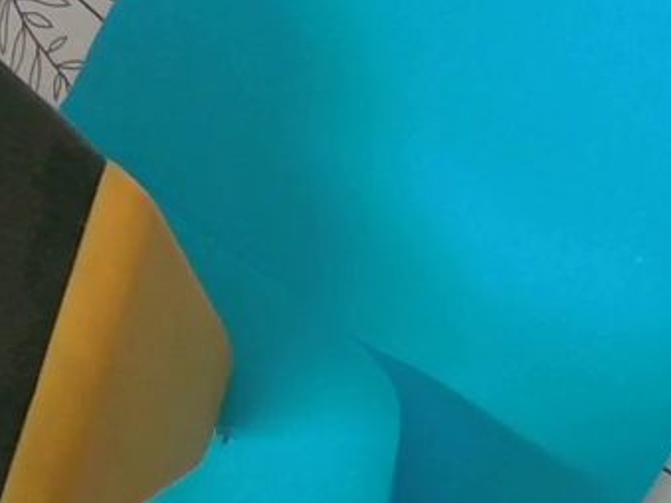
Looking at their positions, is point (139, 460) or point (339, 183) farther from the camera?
point (339, 183)

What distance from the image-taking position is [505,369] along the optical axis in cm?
9.1

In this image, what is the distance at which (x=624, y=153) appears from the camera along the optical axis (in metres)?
0.091

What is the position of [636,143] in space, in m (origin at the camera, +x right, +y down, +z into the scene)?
(0.035, -0.013, 0.091)

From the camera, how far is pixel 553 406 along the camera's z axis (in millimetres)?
89

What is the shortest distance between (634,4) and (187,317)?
0.064 meters

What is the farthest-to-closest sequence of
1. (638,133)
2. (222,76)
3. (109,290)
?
(222,76) → (638,133) → (109,290)

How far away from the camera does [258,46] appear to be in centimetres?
11.1

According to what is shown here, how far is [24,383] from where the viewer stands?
6.2 centimetres

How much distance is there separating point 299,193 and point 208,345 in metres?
0.026

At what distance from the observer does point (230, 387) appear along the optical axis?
10.3 centimetres

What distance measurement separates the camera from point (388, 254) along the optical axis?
99 mm

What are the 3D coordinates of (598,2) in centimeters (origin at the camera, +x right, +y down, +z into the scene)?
(3.2, -3.0, 9.6)

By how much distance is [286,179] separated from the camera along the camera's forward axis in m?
0.106

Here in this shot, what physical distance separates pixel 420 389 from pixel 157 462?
3.2cm

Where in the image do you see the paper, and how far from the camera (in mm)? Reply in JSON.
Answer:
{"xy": [575, 151], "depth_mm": 93}
